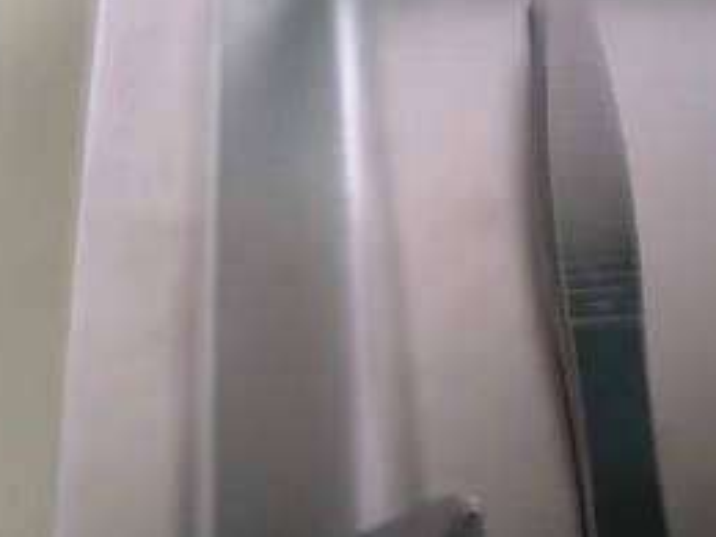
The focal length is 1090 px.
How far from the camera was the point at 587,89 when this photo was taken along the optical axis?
0.136 metres

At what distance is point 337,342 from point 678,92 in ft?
0.187

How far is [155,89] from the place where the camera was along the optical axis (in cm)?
11.2

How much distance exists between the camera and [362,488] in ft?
0.353

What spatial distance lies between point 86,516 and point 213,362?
0.055 feet

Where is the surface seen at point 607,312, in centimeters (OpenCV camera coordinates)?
(2.8, 0.5, 11.9)

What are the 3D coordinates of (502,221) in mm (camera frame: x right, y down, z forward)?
(17, -5, 131)

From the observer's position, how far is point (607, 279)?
121 millimetres

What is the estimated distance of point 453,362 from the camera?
0.121 meters

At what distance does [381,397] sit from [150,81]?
0.039 metres

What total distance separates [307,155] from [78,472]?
0.050m

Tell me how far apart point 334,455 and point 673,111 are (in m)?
0.064

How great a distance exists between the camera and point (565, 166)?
0.130 meters

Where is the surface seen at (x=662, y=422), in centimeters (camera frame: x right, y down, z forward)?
(3.2, 1.6, 11.0)

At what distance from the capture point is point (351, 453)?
0.360 feet

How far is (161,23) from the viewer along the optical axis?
0.382 ft

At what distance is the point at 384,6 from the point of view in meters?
0.144

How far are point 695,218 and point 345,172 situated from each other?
4.2 cm
